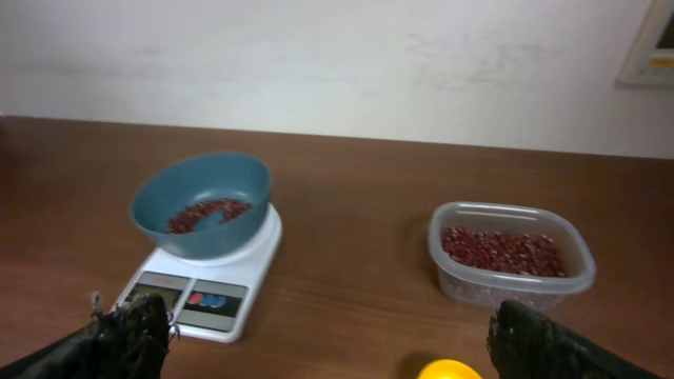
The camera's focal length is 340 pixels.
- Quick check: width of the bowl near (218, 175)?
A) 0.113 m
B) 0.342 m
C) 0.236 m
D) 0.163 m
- D)
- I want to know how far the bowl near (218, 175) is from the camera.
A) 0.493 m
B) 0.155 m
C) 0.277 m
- A)
